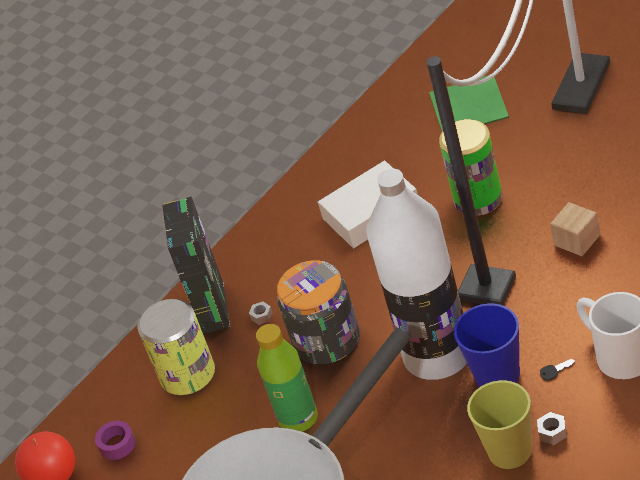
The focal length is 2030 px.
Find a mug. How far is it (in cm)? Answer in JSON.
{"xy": [614, 332], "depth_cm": 248.9}
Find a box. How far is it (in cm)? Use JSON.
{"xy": [195, 264], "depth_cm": 256.8}
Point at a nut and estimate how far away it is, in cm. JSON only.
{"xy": [259, 309], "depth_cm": 265.9}
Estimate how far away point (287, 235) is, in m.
2.752
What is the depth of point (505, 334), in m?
2.483
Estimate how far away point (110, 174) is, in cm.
432.8
